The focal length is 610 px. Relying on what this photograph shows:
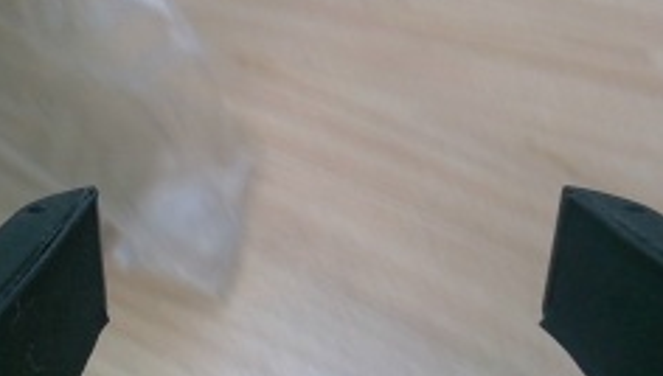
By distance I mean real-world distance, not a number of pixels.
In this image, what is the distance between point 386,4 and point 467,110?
2.69 inches

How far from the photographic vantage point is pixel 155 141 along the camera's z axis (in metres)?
0.181

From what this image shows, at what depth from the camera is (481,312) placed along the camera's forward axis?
176 millimetres

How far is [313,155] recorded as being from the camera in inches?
8.42

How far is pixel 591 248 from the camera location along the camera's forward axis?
9.1cm

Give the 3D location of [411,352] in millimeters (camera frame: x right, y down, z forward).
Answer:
(22, 45, 171)

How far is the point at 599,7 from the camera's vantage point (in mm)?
248

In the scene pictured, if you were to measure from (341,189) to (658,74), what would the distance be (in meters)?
0.120

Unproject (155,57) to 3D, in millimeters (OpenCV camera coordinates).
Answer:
(-54, -40, 183)

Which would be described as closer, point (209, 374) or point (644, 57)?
point (209, 374)

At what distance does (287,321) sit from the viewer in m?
0.178

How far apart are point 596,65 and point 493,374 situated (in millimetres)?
125

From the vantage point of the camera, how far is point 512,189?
0.655 ft

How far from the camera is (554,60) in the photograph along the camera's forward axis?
23.3 centimetres

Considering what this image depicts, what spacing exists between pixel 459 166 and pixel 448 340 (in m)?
0.061

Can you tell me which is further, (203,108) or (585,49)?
(585,49)

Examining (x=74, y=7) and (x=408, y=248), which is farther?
(x=408, y=248)
